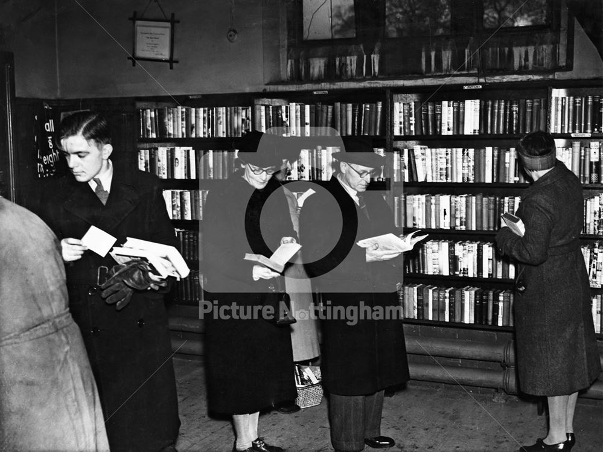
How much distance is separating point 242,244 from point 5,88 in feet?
8.82

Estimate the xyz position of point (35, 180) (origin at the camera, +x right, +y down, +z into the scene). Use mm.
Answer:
(-2210, -377, 5526)

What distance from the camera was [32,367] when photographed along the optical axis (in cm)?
145

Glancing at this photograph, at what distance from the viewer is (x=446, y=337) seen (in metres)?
5.02

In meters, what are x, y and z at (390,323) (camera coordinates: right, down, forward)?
(0.47, 0.51, 3.49)

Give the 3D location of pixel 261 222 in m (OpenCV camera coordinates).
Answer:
(-0.20, -0.02, 3.36)

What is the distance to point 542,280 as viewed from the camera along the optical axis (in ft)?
11.6

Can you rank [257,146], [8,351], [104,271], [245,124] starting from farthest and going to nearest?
1. [245,124]
2. [257,146]
3. [104,271]
4. [8,351]

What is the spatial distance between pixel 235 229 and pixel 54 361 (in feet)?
5.89

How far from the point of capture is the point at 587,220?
14.7 feet

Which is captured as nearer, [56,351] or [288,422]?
[56,351]

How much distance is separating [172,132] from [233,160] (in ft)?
2.04

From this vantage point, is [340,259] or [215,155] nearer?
[340,259]

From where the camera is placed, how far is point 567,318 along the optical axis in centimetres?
353

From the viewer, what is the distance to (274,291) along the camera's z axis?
3.24m

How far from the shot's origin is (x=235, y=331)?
329 centimetres

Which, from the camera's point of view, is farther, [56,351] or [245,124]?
[245,124]

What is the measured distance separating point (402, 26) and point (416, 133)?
83 centimetres

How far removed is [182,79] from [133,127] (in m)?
0.59

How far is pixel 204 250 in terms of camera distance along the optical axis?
328 centimetres

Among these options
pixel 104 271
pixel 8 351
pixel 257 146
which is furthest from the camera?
pixel 257 146

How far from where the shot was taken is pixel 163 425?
2916 mm

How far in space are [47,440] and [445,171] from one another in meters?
3.81
